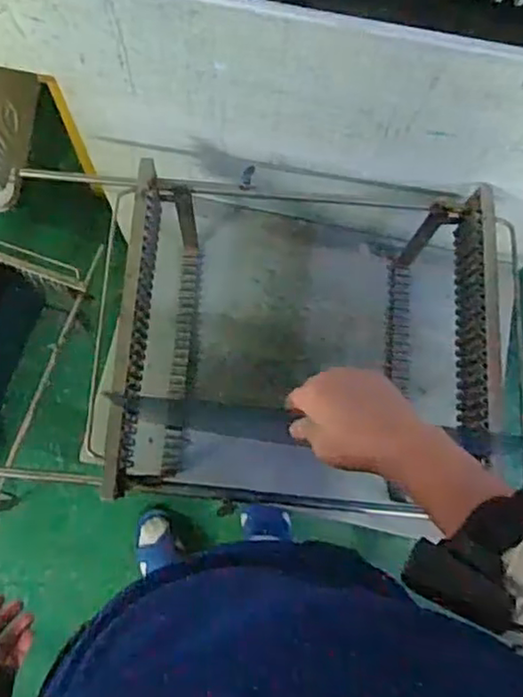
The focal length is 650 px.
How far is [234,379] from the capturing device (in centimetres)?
105.4

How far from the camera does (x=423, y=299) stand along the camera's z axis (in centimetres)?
106.6

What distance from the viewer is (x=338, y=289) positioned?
1079 millimetres

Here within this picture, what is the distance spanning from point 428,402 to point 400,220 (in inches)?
11.37

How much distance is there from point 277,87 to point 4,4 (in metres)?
0.31

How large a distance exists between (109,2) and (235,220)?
49.9cm

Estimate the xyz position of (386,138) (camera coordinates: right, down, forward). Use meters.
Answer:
(0.146, -0.257, 0.776)

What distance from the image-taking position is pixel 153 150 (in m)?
0.96

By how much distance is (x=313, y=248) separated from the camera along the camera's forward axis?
1091 millimetres

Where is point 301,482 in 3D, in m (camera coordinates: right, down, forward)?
(0.052, 0.186, 0.971)

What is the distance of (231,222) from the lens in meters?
1.09

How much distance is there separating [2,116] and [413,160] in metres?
1.09

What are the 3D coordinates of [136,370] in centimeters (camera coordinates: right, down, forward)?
(-16.2, 2.3, 81.9)

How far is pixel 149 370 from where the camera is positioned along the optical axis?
40.51 inches

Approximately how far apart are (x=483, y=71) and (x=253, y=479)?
62.4cm

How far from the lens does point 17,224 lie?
166.4 centimetres

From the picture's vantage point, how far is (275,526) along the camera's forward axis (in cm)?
148.0
